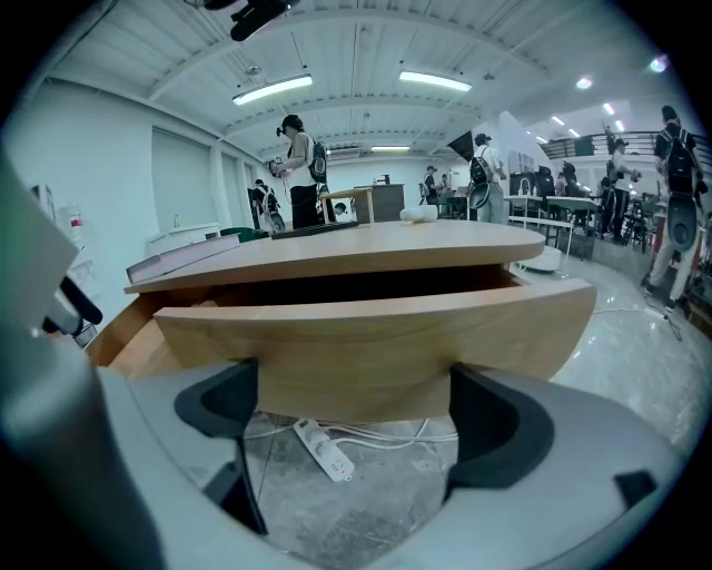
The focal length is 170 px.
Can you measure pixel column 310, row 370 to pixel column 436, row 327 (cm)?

Approximately 6.4cm

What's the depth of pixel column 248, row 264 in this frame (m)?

Approximately 0.139m

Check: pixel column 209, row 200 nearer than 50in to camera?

No

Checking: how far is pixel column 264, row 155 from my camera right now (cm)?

Approximately 380.3cm

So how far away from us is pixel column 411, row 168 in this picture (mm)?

Approximately 4923mm

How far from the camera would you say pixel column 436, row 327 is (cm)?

Approximately 6.4cm

